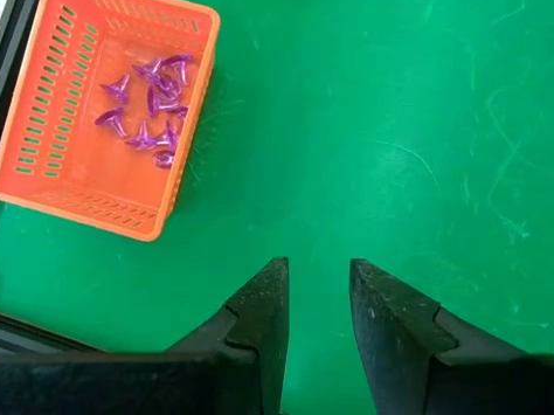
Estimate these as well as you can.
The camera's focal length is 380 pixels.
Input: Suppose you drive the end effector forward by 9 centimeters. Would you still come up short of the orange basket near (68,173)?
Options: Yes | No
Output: Yes
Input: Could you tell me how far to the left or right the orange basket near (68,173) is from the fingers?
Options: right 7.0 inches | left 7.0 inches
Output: left 7.0 inches
